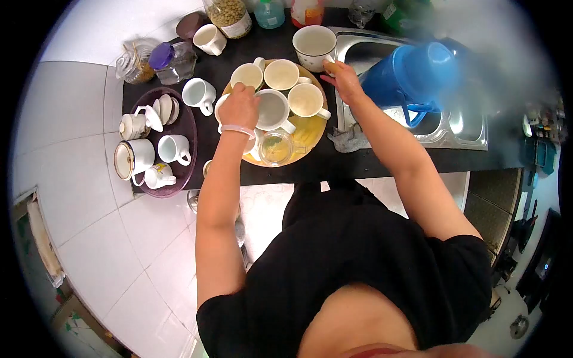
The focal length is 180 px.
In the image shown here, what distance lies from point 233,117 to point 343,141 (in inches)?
11.02

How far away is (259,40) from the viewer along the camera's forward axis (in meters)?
0.529

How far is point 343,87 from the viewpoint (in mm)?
331

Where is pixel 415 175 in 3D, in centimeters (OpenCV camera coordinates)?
(20.1, -1.1, 25.2)

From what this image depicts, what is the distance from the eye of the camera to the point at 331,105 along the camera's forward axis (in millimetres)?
461

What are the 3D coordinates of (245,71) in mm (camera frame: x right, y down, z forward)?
(-111, -259, 364)

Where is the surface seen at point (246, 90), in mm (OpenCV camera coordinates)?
(-91, -180, 321)

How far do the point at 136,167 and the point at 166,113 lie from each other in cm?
20.0

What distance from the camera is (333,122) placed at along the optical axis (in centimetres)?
47.5

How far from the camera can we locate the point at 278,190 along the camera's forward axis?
1301 millimetres

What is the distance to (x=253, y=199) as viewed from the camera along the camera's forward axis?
1.320 metres

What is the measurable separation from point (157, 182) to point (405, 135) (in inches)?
25.55

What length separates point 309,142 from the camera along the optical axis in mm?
482

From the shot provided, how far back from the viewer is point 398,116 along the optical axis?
584 millimetres

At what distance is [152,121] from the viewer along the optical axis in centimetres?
41.4
